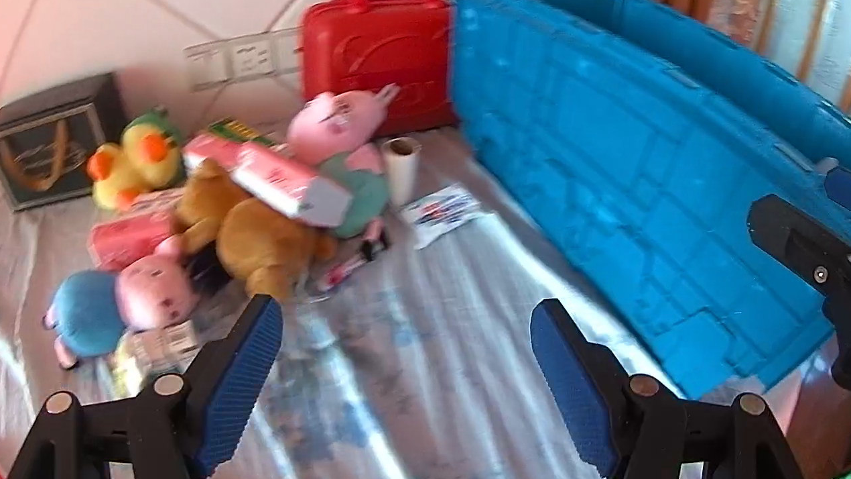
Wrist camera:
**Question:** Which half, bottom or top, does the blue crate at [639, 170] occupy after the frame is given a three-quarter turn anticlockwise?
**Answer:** Bottom

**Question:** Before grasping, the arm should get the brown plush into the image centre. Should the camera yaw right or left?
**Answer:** Left

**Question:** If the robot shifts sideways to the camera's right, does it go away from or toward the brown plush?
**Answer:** Away from

